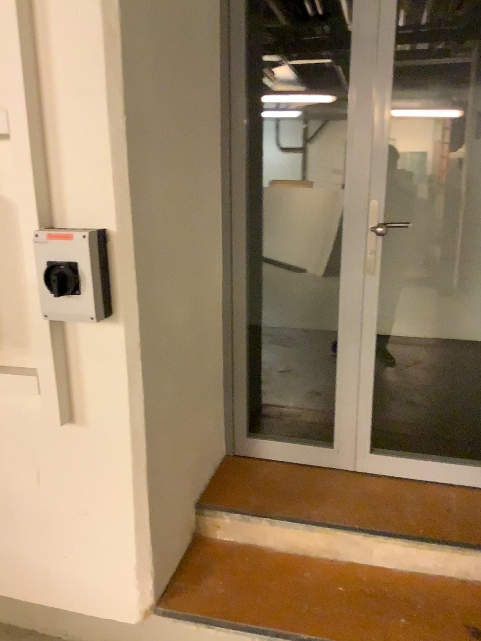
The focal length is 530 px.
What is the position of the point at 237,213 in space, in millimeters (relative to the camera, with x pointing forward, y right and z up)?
(2229, -6, 422)

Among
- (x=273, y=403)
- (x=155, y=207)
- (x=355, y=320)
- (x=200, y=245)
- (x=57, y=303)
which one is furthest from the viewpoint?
(x=273, y=403)

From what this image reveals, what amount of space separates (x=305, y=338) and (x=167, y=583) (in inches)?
98.6

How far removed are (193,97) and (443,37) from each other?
8.99 ft

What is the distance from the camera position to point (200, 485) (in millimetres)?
2158

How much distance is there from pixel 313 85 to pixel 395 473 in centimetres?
294

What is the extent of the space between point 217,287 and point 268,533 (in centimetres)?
98

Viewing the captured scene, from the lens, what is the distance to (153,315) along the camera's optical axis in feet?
5.24

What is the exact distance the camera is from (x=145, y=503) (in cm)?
164

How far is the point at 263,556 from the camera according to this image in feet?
6.41

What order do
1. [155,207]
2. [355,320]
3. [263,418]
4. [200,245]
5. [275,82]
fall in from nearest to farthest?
[155,207]
[200,245]
[355,320]
[263,418]
[275,82]

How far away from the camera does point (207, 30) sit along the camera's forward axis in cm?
189

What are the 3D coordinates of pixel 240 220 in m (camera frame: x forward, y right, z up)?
(2.25, 0.00, 0.39)

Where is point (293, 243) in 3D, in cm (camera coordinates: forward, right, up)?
(427, 43, 57)

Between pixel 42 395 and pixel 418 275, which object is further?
pixel 418 275

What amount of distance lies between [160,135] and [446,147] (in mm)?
2954

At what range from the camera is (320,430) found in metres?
2.66

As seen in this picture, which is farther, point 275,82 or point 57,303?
point 275,82

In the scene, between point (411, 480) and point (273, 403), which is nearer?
point (411, 480)

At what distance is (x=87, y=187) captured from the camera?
140 centimetres

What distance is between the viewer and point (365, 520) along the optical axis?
1969 mm

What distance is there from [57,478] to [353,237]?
1333 millimetres

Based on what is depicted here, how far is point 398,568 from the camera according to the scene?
1.89m
